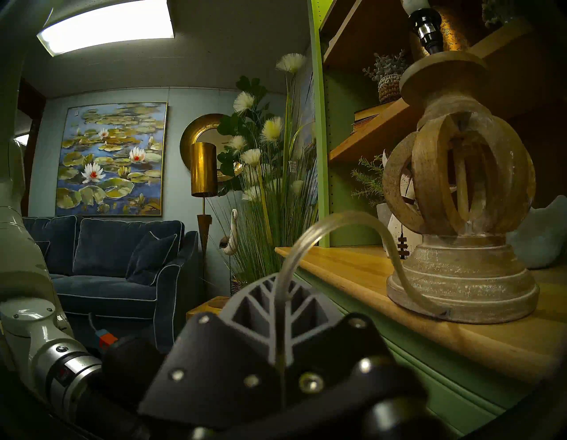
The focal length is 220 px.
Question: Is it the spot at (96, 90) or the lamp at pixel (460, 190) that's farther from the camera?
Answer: the spot at (96, 90)

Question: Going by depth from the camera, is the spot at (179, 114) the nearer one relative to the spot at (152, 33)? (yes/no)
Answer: no

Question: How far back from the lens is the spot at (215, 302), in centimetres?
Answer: 142.0 centimeters

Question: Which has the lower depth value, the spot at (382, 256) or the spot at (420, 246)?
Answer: the spot at (420, 246)

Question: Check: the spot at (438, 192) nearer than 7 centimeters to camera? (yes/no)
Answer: no

